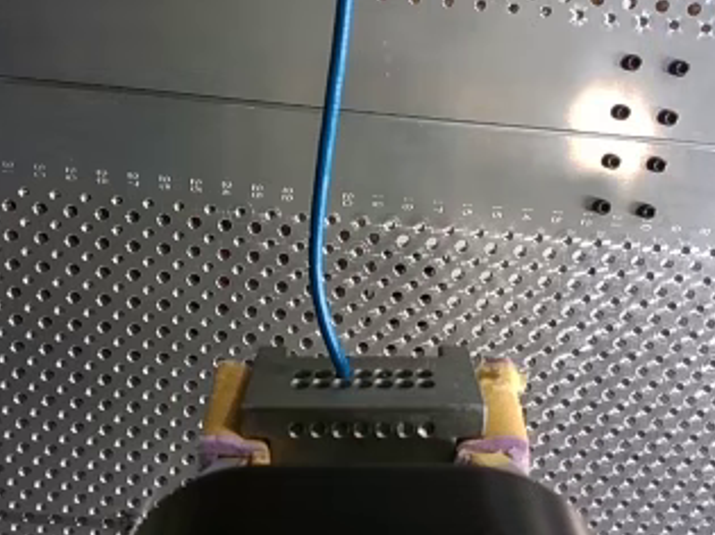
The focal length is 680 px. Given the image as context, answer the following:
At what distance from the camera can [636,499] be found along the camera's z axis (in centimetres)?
52.4

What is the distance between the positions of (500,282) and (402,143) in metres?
0.118

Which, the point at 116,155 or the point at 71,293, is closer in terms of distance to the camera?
the point at 116,155

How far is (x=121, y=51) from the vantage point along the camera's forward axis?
0.430m

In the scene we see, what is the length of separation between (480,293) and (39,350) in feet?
1.029

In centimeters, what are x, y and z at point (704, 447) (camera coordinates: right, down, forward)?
(26.2, 13.6, 51.4)

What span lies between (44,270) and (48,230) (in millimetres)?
30

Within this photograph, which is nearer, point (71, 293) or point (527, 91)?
point (527, 91)

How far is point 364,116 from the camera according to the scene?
1.451ft

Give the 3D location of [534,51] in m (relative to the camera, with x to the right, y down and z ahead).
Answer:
(0.110, -0.135, 0.432)

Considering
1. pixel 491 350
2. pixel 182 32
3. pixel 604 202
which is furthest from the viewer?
pixel 491 350

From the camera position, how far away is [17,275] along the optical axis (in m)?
0.469

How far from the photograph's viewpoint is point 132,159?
0.449 m

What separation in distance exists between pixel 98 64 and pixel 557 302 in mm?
341

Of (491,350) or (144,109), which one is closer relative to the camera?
(144,109)

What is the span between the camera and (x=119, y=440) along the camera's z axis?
0.509 meters

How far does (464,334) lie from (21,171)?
0.317 m

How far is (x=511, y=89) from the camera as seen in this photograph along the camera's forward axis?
0.438 metres

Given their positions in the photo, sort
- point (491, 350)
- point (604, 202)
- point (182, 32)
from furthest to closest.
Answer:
point (491, 350) > point (604, 202) > point (182, 32)

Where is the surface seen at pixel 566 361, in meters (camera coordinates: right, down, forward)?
(0.151, 0.068, 0.492)

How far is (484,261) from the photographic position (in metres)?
0.470

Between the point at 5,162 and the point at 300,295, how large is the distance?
0.210 meters

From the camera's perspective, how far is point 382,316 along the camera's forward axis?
481 mm
